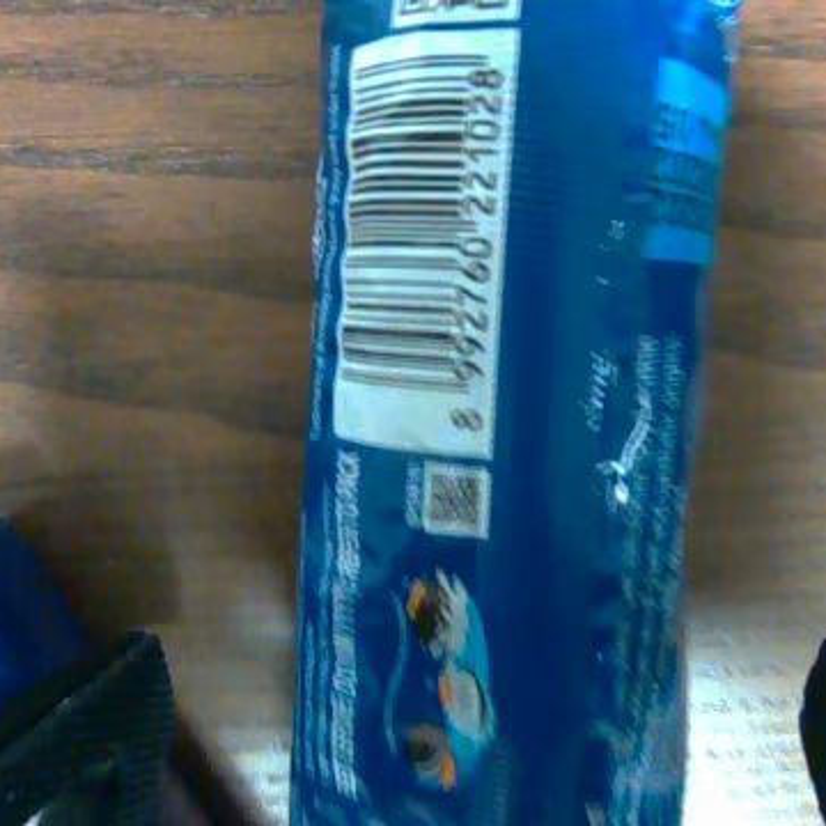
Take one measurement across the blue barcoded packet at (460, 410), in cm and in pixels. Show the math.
True size ≈ 3.7 cm
Endpoints: (310, 404), (693, 420)
Size in the image = sqrt((693 - 310)^2 + (420 - 404)^2) = 383 px
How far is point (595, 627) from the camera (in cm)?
6.6
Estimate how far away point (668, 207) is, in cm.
6.3
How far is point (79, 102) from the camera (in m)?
0.100
